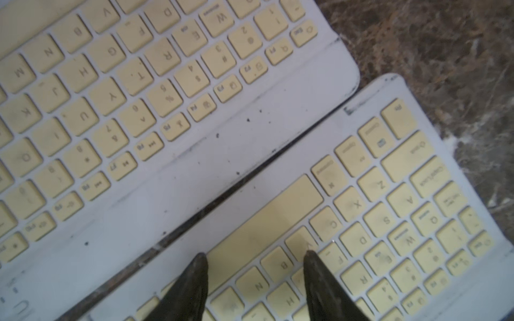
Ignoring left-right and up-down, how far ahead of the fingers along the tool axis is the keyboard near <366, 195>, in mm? 21
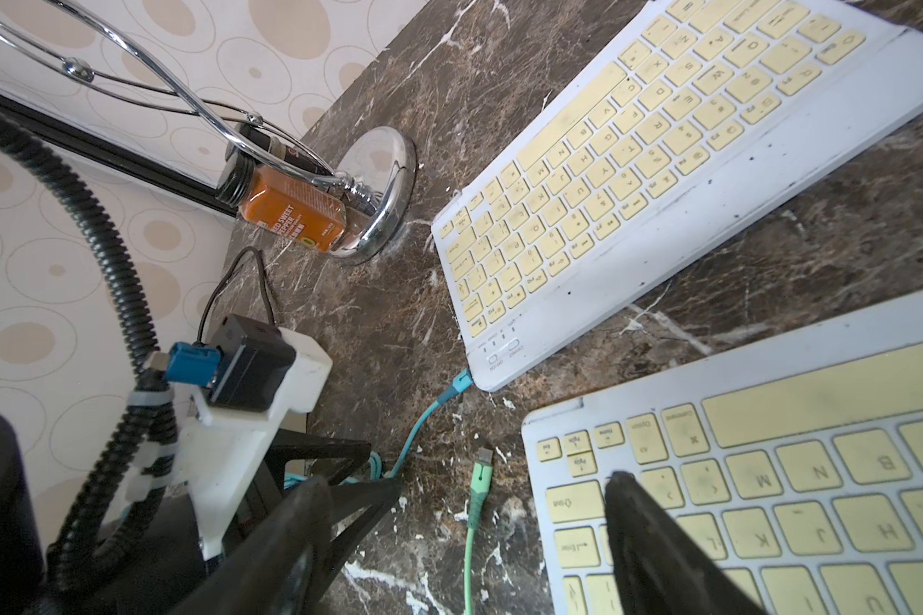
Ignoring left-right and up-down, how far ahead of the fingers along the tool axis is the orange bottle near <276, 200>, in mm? 259
